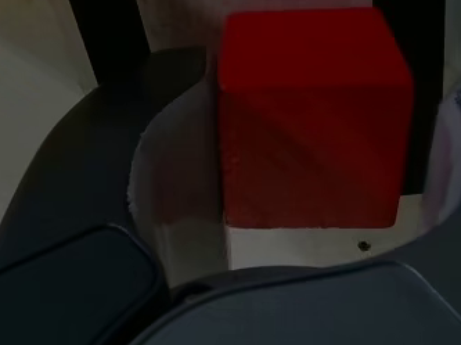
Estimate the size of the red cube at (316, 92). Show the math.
True size: about 5.4 cm
Opposite edges: (316, 10), (316, 226)
Size in the image = 226 - 10 = 216 px
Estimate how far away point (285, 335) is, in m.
0.056
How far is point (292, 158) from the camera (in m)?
0.115
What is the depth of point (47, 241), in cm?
7.2
